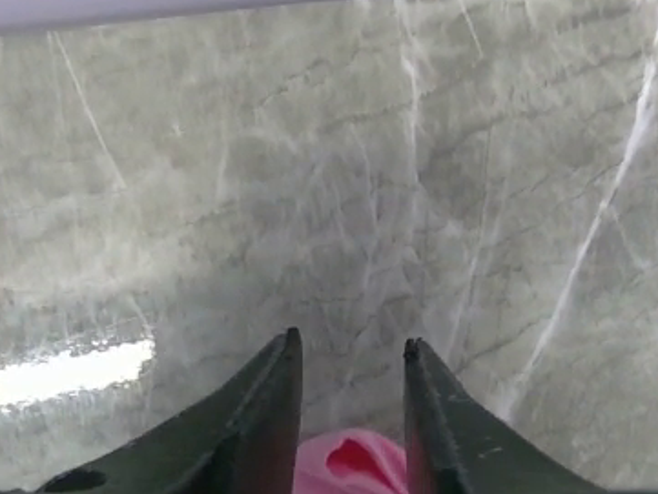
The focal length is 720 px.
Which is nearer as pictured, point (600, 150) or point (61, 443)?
point (61, 443)

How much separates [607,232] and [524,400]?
0.05 meters

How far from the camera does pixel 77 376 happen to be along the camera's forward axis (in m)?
0.17

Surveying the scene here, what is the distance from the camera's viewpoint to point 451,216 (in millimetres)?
183

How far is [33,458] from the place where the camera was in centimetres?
16.7

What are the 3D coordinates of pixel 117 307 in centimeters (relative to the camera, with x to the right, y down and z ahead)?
(-5.0, 1.4, 17.2)

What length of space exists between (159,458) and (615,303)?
0.466ft

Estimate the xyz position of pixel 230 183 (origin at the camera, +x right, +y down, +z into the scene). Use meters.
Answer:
(-0.024, -0.015, 0.177)

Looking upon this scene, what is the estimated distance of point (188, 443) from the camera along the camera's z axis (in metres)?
0.09

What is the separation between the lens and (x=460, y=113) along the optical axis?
186 millimetres

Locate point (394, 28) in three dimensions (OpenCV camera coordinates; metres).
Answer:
(0.017, -0.056, 0.185)

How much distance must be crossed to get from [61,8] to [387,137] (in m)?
0.08

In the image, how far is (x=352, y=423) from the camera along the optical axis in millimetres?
177

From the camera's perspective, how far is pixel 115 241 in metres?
0.17

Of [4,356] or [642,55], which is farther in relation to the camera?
[642,55]

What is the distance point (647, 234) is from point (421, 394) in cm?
11.3

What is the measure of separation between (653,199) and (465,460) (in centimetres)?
13.6

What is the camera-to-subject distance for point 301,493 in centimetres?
17.3

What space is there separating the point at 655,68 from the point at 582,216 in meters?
0.05

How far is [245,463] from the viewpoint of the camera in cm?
8.9
